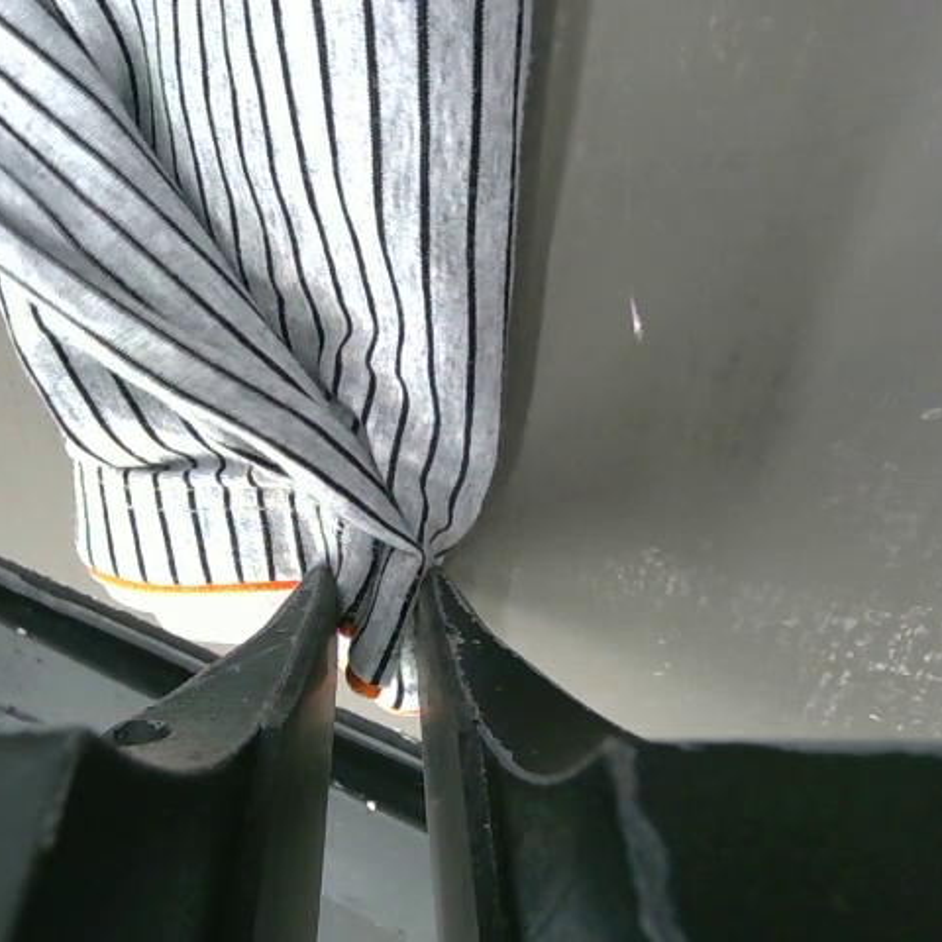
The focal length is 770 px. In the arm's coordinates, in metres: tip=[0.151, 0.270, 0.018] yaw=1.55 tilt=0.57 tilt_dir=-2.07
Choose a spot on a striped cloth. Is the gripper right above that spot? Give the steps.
Striped cloth: at (234, 214)
Where the gripper would land: (404, 552)
Offset right in the image ≈ -0.024 m
Offset up in the image ≈ 0.067 m
Image right, in the arm's axes = (cos(yaw), sin(yaw)) = (cos(1.55), sin(1.55)) = (0.021, 1.000)
Image up, in the arm's axes = (-sin(yaw), cos(yaw)) = (-1.000, 0.021)
Move = offset right × image right + offset up × image up = -0.024 × (0.021, 1.000) + 0.067 × (-1.000, 0.021) = (-0.068, -0.023) m
Goal = tip + move = (0.151, 0.270) + (-0.068, -0.023) = (0.083, 0.247) m
Distance to move = √((-0.068)² + (-0.023)²) = 0.072 m
Lined up (within 0.02 m)? 0.072 ≥ 0.02, so no
